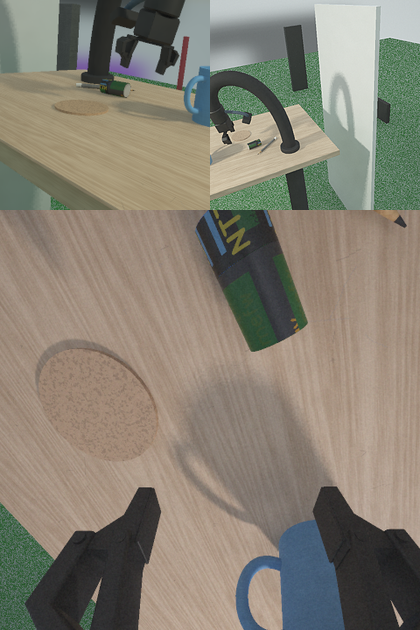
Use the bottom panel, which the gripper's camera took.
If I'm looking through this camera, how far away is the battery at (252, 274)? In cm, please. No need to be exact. around 10 centimeters
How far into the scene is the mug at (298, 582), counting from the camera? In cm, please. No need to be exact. around 17 centimeters
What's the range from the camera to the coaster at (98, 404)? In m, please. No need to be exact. around 0.19 meters
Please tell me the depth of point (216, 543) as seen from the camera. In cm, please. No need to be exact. around 24 centimeters
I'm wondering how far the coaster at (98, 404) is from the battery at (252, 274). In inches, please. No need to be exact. around 6 inches
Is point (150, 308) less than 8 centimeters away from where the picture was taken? no
